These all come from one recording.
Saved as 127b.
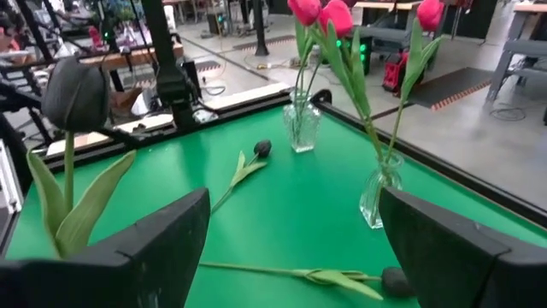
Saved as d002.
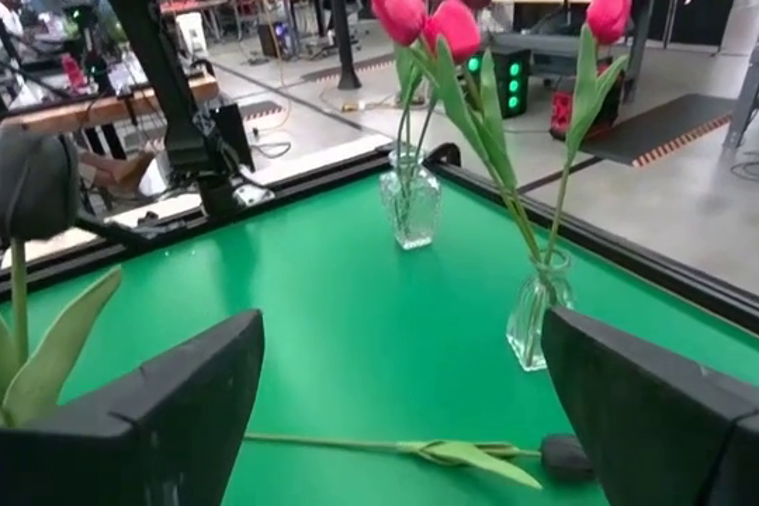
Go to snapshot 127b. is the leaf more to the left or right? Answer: left
